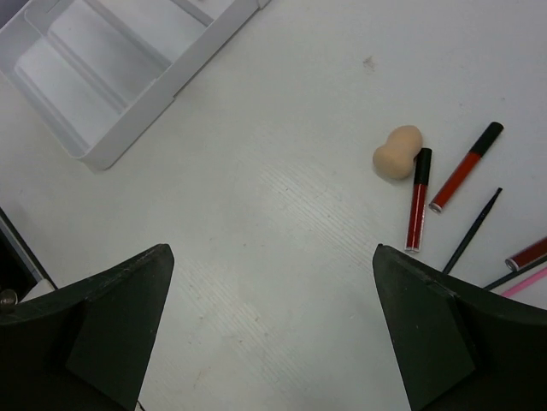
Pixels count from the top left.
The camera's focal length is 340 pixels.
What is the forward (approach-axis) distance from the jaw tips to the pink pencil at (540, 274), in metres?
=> 0.06 m
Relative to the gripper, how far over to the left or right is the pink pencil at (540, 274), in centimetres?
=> Right by 23 cm
